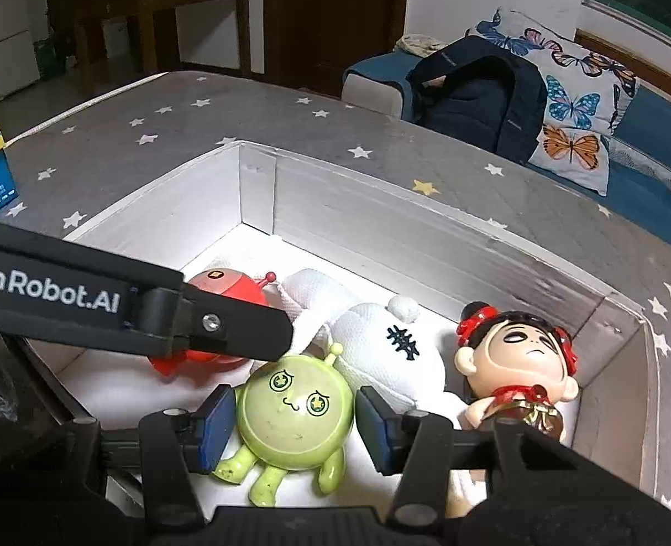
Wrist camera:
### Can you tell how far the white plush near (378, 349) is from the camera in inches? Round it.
Roughly 7 inches.

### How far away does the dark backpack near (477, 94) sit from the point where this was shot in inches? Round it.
41 inches.

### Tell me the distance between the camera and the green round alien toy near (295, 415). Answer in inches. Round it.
I'd say 5 inches.

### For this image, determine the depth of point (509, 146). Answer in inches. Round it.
I'd say 41 inches.

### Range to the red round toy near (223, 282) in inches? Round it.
Around 7 inches.

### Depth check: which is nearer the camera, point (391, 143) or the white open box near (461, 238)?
The white open box near (461, 238) is the nearer one.

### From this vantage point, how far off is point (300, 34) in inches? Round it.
I'd estimate 86 inches.

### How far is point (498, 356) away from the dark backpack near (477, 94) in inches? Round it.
About 43 inches, straight-line.

